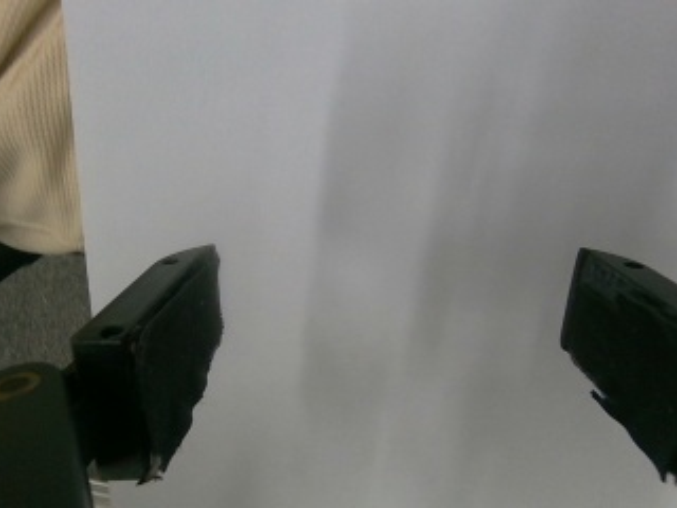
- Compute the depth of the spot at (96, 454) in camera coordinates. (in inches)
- 2.7 inches
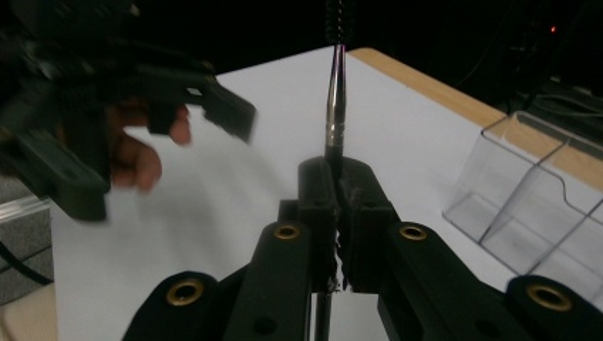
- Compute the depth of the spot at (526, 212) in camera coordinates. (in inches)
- 9.2 inches
